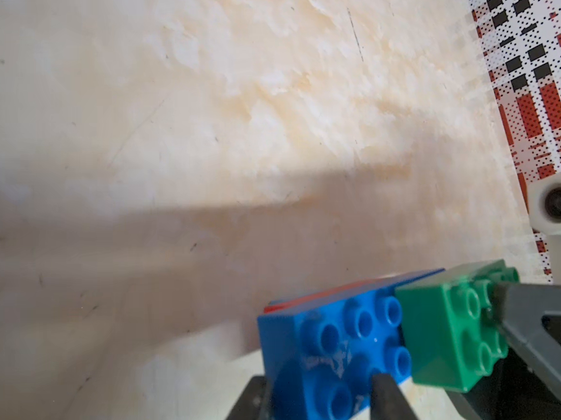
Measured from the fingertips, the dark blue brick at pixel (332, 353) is 0.5 in away.
